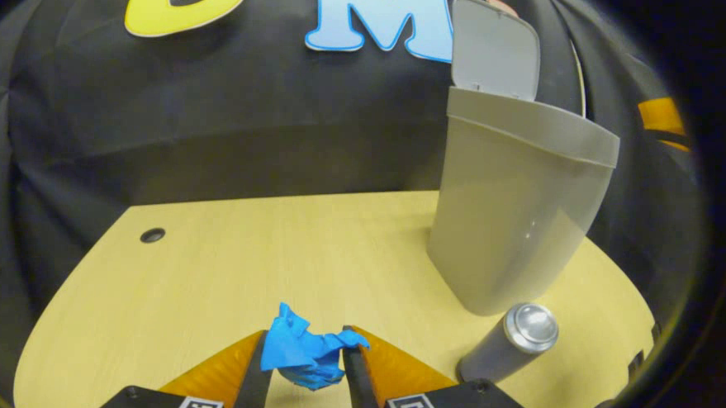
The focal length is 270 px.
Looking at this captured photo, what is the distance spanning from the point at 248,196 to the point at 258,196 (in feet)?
0.079

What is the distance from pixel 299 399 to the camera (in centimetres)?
18.6

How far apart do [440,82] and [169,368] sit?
762mm

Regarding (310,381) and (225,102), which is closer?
(310,381)

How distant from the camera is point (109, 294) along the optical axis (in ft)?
0.764

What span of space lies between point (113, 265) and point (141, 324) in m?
0.176

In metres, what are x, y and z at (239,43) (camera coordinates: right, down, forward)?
(-0.227, -0.388, 0.410)

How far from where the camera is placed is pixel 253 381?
0.246 ft

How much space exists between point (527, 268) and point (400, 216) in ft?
1.032

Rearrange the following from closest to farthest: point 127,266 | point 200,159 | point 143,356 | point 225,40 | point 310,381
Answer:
1. point 310,381
2. point 143,356
3. point 127,266
4. point 225,40
5. point 200,159

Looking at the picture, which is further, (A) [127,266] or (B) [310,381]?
(A) [127,266]

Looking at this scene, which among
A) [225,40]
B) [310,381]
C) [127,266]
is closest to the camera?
[310,381]

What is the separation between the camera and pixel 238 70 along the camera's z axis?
17.27 inches

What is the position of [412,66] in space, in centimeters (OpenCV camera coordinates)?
(12.9, -35.0, 52.0)

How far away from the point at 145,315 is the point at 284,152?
0.454 meters

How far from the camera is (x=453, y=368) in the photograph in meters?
0.235

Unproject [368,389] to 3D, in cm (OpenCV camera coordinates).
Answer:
(0.7, 7.7, 7.6)

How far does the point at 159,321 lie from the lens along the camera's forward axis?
22.7 centimetres

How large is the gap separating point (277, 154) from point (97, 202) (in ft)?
1.798

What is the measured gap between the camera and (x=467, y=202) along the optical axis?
33.2cm

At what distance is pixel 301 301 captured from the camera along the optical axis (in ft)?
1.026

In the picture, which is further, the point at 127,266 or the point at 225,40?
the point at 225,40

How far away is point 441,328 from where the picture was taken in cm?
29.3
